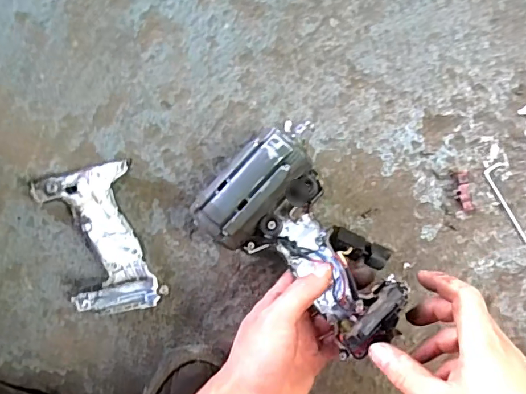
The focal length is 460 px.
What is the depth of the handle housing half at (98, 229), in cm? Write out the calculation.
Edges: (78, 169), (119, 312)
Real span parallel to the image plane ≈ 15.1 cm
Span in the image = √((119 - 78)² + (312 - 169)²) = 149 px
Depth = focal length × real span / span in the image = 460 × 15.1 / 149 = 46.6 cm
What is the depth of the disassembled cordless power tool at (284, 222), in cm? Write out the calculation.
Edges: (222, 169), (395, 331)
Real span parallel to the image plane ≈ 21.4 cm
Span in the image = √((395 - 222)² + (331 - 169)²) = 237 px
Depth = focal length × real span / span in the image = 460 × 21.4 / 237 = 41.5 cm
